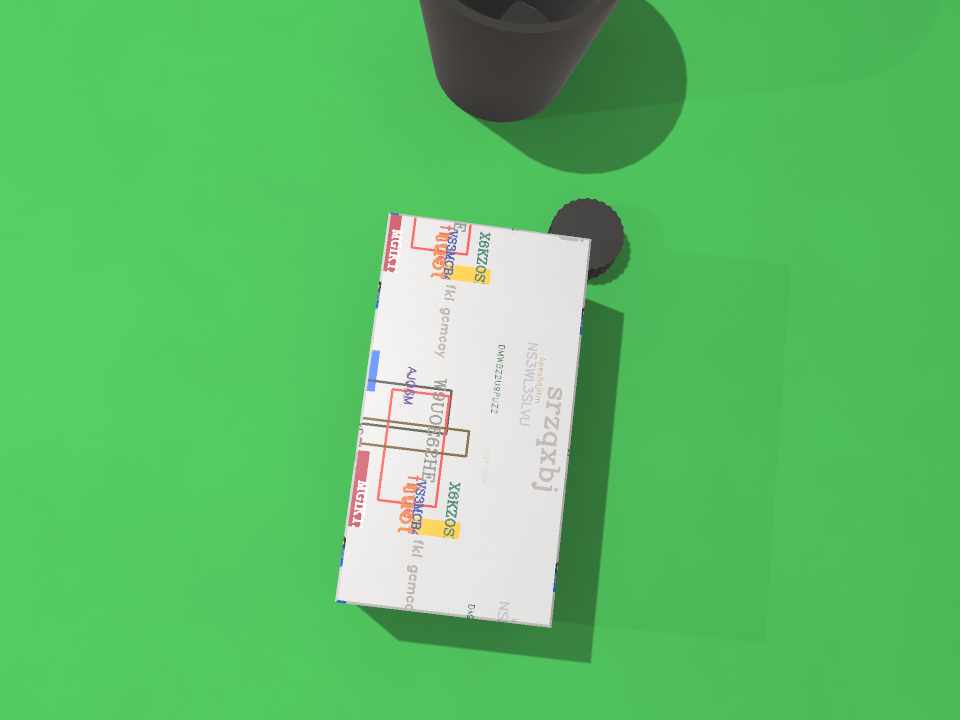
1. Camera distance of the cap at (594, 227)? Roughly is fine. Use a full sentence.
The cap at (594, 227) sits 430 millimeters from the camera.
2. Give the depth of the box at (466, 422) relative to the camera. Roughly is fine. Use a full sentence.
The z-distance from the camera to the box at (466, 422) is 360 millimeters.
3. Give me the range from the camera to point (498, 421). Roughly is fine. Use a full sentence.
The depth of point (498, 421) is 361 millimeters.
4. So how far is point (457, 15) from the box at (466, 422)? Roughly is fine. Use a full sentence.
In the real scene, point (457, 15) and the box at (466, 422) are separated by 127 millimeters, point to point.
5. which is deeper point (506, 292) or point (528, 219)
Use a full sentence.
Between point (506, 292) and point (528, 219), the more distant from the lens is point (528, 219).
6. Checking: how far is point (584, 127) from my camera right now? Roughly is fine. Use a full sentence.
The camera sees point (584, 127) at a depth of 454 millimeters.
